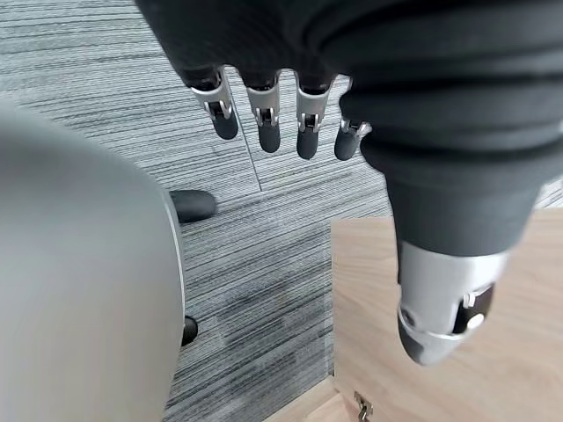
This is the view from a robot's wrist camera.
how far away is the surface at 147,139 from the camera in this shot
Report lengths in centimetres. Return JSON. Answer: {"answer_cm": 58.1}
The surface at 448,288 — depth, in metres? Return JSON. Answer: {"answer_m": 0.077}
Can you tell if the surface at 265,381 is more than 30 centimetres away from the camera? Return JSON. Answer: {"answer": true}
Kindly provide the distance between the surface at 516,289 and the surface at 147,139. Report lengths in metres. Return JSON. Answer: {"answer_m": 0.674}
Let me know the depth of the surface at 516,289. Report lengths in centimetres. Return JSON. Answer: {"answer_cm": 33.6}
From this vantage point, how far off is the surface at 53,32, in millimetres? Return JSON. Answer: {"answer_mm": 526}
